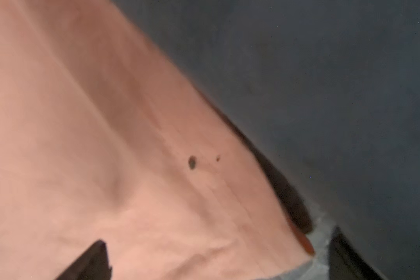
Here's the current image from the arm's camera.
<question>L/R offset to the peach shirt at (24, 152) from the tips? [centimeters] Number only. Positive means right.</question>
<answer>-8.0</answer>
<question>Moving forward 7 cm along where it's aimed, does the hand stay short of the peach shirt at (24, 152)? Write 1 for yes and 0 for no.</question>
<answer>0</answer>
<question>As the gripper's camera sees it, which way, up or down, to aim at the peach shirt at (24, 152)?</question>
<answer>up</answer>
